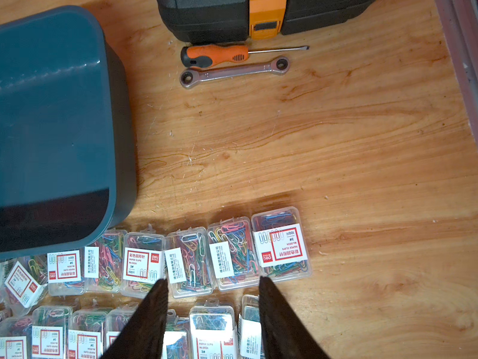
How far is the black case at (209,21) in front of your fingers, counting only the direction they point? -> approximately 20.8 centimeters
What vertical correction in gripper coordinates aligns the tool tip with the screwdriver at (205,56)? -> up 9.9 centimeters
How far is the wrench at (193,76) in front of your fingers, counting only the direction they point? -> approximately 22.4 centimeters
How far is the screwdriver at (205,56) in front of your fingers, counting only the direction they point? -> approximately 21.7 centimeters
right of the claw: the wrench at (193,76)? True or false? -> false
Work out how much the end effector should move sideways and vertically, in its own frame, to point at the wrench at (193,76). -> left 2.9 centimeters / up 7.8 centimeters
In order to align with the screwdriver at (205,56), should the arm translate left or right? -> left
